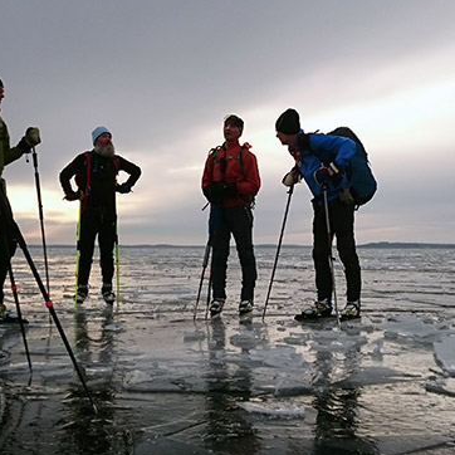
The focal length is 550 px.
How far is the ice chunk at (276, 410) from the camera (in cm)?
246.3
